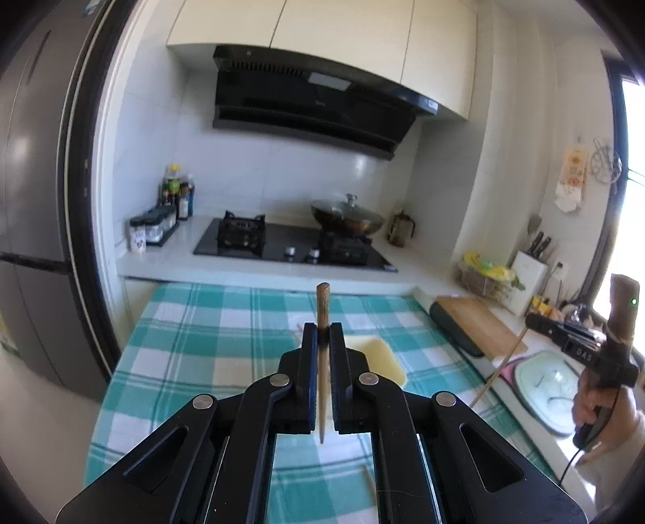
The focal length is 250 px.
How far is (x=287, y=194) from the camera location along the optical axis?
3.943ft

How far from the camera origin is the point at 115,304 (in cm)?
57.9

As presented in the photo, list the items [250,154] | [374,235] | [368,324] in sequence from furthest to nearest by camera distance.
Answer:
[374,235] > [250,154] > [368,324]

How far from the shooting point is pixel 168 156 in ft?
2.960

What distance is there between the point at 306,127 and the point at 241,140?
1.043 feet

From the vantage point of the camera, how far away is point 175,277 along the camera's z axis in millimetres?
648

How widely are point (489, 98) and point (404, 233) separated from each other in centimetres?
83.8

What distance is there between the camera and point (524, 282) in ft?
2.488

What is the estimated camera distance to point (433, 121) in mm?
1068

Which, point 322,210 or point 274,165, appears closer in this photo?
point 322,210

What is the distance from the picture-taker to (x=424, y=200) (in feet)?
3.851

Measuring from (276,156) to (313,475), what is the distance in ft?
3.947

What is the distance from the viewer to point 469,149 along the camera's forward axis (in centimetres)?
85.6

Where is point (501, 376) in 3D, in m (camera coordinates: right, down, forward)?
(0.450, 0.273, 0.452)

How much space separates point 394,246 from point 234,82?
1094 millimetres

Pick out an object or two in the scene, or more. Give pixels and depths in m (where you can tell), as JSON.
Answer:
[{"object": "teal checked tablecloth", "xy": [194, 323], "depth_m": 0.534}, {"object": "dark-tipped chopstick", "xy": [323, 363]}]

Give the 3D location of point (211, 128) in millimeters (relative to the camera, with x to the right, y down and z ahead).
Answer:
(-511, -651, 965)

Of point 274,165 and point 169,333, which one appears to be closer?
point 169,333
